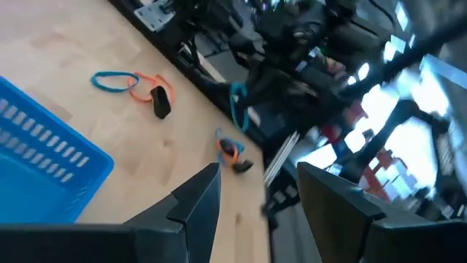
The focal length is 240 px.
### Horizontally speaking, is the blue basket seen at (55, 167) right of the tool tip? Write 1 for yes and 0 for no.
0

### Along the tool's pointing axis, how far past the tip is the blue basket? Answer in meters.
0.089

